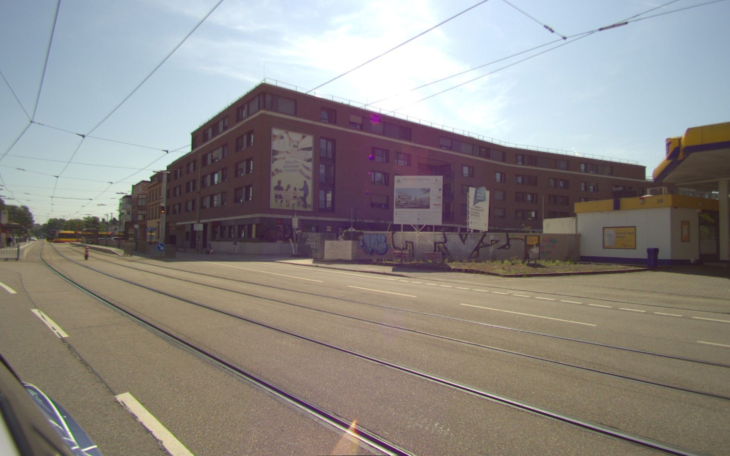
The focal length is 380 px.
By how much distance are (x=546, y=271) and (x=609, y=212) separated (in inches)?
298

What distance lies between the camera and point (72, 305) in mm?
8214

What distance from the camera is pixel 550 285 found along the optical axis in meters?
14.4

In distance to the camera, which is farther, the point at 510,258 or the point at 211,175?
the point at 211,175

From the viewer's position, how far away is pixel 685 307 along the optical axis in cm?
999

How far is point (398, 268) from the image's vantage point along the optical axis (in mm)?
21644

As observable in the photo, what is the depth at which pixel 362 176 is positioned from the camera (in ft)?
152

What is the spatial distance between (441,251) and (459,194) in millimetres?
34022

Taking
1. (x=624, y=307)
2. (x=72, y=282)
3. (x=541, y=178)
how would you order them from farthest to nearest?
(x=541, y=178) > (x=72, y=282) > (x=624, y=307)

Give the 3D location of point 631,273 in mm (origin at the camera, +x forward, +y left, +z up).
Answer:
(17436, -12494, -2108)

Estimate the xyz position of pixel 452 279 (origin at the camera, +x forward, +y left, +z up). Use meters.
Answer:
(16.83, -4.14, -2.28)

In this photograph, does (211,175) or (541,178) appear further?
(541,178)

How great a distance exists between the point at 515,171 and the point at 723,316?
2330 inches

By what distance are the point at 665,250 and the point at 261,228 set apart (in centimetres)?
3132

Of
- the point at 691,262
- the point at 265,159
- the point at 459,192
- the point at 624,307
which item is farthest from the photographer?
the point at 459,192

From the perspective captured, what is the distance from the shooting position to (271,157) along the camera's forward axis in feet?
130

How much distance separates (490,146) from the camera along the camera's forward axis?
200ft

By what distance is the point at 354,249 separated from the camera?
2558cm

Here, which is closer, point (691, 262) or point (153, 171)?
point (691, 262)

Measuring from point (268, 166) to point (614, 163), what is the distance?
67710 mm

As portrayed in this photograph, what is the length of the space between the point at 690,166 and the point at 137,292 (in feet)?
74.1

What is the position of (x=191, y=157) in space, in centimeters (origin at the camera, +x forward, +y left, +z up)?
(5840, 2590, 1038)

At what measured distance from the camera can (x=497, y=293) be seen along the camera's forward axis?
11.9 meters
